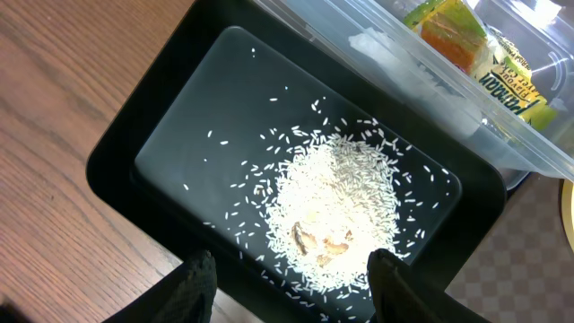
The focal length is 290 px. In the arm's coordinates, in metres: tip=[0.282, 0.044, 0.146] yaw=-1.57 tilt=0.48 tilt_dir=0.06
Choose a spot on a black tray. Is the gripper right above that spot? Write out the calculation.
Black tray: at (124, 187)
Spot straight below the gripper: (293, 206)
Offset right in the image ≈ -0.147 m
Offset up in the image ≈ 0.014 m
Image right, in the arm's axes = (cos(yaw), sin(yaw)) = (cos(-1.57), sin(-1.57)) = (0.001, -1.000)
Image up, in the arm's axes = (-sin(yaw), cos(yaw)) = (1.000, 0.001)
Move = offset right * image right + offset up * image up = -0.147 * (0.001, -1.000) + 0.014 * (1.000, 0.001) = (0.014, 0.147) m
Goal = tip + move = (0.282, 0.044) + (0.014, 0.147) = (0.296, 0.191) m
Length of the move = sqrt(0.014^2 + 0.147^2) = 0.148 m
Lined up (within 0.02 m)? 0.148 >= 0.02, so no
